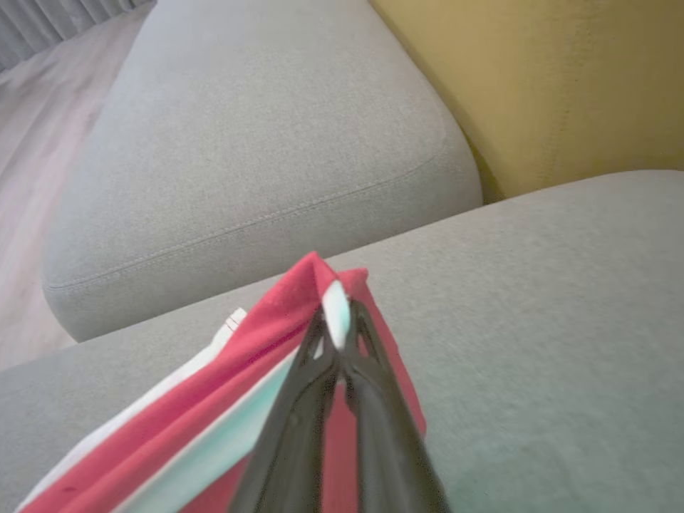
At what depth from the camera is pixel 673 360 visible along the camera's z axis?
172mm

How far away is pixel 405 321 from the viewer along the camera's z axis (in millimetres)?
221

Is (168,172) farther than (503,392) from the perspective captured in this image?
Yes

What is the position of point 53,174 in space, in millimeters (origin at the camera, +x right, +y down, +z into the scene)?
(-1106, -316, 1328)

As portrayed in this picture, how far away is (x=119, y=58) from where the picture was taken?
6.437 ft

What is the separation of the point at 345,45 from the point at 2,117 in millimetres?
2459

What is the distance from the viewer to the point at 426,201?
39.0 centimetres

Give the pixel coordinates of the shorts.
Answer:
[249, 428]

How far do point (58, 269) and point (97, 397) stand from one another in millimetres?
252

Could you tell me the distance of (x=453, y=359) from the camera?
19.7cm

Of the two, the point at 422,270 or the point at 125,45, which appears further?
the point at 125,45

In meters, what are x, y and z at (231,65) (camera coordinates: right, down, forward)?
(-0.164, -0.283, 0.541)

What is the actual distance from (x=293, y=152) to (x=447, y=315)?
0.866 ft

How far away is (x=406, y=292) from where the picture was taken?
238mm

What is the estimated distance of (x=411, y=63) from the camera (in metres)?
0.485

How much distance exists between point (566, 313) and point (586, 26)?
0.228m

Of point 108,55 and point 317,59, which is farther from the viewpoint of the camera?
point 108,55

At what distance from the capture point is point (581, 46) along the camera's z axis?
0.940ft
